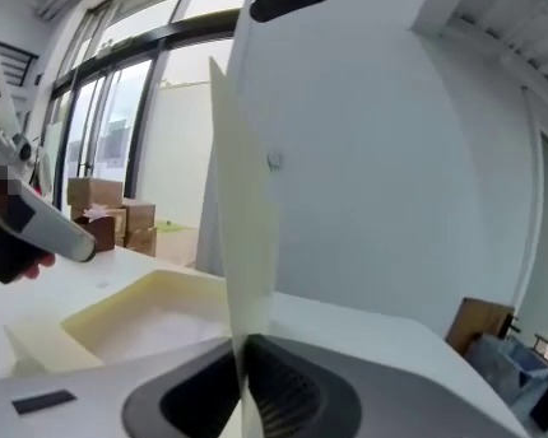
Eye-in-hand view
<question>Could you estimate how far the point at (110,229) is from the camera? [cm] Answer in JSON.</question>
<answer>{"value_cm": 50.4}</answer>
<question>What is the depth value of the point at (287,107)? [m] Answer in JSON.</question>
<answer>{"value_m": 1.018}</answer>
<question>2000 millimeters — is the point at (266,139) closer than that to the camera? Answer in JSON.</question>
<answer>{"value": true}</answer>
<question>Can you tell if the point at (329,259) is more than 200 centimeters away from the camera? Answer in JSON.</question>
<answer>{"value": false}</answer>
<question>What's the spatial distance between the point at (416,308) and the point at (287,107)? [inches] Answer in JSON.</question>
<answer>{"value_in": 53.3}</answer>
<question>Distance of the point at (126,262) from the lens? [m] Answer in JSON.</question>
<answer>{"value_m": 0.461}</answer>
